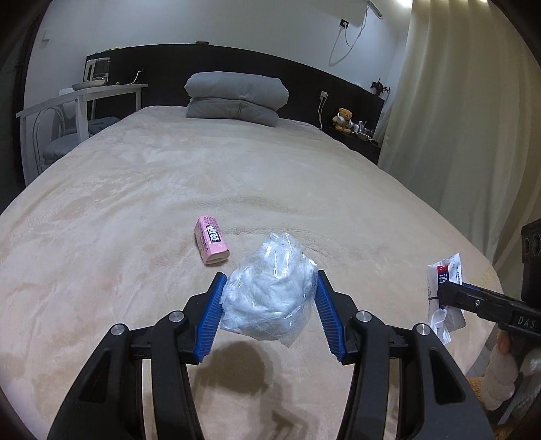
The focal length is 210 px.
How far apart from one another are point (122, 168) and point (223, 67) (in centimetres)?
147.2

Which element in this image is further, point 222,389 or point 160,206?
point 160,206

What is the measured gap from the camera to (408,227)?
481 mm

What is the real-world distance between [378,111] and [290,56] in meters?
1.167

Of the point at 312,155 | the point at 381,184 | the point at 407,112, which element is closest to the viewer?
the point at 381,184

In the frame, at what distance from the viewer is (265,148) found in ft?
2.386

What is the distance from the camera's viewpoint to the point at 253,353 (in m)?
0.174

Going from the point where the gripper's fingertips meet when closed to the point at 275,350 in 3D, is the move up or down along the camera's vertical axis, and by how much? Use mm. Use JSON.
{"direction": "down", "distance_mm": 88}

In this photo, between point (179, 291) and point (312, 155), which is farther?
point (312, 155)

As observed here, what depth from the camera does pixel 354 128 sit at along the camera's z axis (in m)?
1.861

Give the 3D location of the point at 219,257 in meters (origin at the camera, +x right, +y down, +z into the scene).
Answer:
(-0.065, 0.039, 0.256)

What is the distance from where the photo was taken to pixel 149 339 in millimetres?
62

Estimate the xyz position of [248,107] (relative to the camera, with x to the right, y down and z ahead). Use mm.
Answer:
(-153, -765, 1190)

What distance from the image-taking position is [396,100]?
1.483 meters

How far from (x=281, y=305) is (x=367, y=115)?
242.0 centimetres

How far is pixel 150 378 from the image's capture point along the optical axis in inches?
4.75

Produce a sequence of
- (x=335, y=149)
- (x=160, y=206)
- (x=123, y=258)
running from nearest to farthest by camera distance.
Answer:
(x=123, y=258)
(x=160, y=206)
(x=335, y=149)

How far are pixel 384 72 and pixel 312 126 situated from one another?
51.22 inches

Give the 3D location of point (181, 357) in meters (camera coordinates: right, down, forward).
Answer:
(-0.032, 0.047, 0.059)

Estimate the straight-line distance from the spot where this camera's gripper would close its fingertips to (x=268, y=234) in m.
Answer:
0.203

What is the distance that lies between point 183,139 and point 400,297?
2.571 feet

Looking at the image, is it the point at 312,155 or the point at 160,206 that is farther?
the point at 312,155

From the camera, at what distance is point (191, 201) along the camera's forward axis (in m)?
0.343

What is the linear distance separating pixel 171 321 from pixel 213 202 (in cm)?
30.6

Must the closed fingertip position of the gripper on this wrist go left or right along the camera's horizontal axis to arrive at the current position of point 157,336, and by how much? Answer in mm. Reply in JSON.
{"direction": "left", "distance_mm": 42}

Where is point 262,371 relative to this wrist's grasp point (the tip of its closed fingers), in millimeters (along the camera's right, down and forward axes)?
(-8, 100, 30)

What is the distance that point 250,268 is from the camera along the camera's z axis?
4.00 inches
